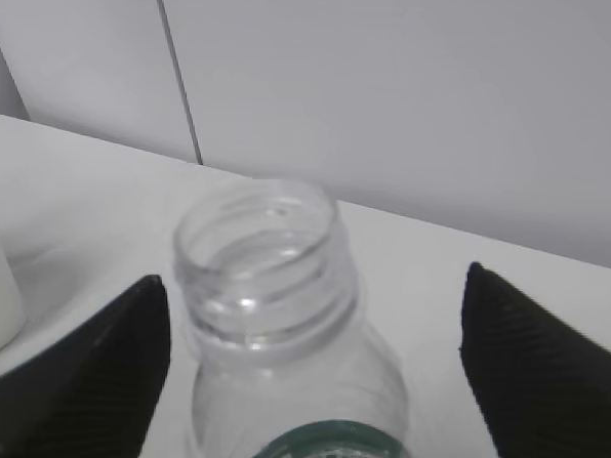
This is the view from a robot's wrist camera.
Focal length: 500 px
**Where does the bottle at (298, 380) sit laterally compared with the fingertips? Reply in plain English.**
7 millimeters to the left to line up with the bottle at (298, 380).

**Before grasping, in my camera's picture, do I need to go up or down to point straight at the bottle at (298, 380)? Tell me briefly.**
Direction: down.

**Project the fingertip-to-bottle at (298, 380) vector onto the approach axis: how long is it? Tell me briefly.**
Close to 102 millimeters.

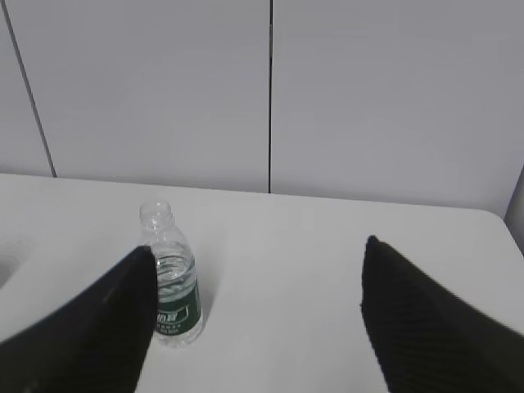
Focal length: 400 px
**Where does the bottle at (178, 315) sit laterally compared with the fingertips? Reply in plain English.**
82 millimeters to the left to line up with the bottle.

**Before grasping, in my camera's picture, do I need to go up or down to point straight at the bottle? Tell me briefly.**
Direction: down.

**Project the fingertip-to-bottle vector onto the approach axis: how long is it? Tell me briefly.**
Close to 230 millimeters.

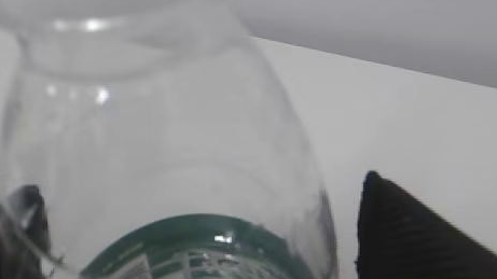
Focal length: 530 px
**Where does the bottle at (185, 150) sit laterally compared with the fingertips? Reply in plain English.**
7 millimeters to the left to line up with the bottle.

**Project the fingertip-to-bottle vector onto the approach axis: how long is it? Tell me briefly.**
Close to 156 millimeters.

